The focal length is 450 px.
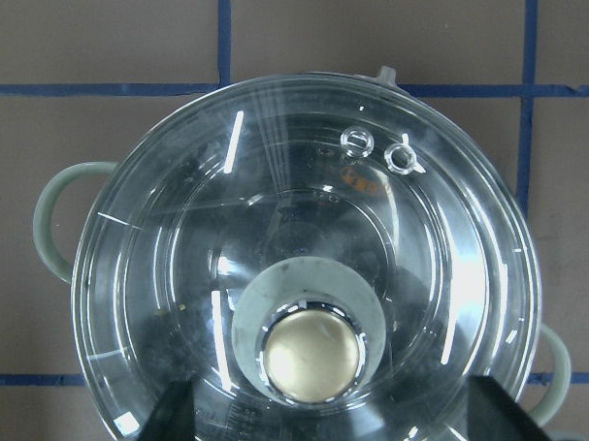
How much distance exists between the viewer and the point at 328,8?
347 mm

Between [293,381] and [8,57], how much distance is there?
34.0 centimetres

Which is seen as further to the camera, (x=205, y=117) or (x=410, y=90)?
(x=410, y=90)

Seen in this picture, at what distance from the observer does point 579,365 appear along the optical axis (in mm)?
373

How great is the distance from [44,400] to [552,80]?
48.3cm

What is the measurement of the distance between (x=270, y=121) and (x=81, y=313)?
138 millimetres

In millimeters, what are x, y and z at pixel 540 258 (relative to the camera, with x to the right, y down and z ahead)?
(199, 31, 364)

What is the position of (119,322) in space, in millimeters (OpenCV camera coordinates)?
(-93, 54, 238)

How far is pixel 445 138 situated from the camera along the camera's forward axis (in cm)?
22.6

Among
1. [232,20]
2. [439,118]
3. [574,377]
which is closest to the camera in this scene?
[439,118]

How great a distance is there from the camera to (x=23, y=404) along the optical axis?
0.37m

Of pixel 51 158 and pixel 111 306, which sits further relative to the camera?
pixel 51 158

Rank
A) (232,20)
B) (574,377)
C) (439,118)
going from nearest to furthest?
(439,118) → (232,20) → (574,377)

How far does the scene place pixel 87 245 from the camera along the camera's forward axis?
23.0cm

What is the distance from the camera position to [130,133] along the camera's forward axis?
35.3 cm

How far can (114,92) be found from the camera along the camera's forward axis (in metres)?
0.35

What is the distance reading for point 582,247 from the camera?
364 millimetres

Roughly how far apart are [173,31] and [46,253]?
0.20m

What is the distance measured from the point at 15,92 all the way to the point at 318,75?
264 mm

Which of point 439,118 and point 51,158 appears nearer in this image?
point 439,118

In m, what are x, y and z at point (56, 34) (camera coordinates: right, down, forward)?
(-0.183, -0.143, 0.347)

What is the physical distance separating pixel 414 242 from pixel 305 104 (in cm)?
9.8

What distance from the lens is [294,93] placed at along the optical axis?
0.23m
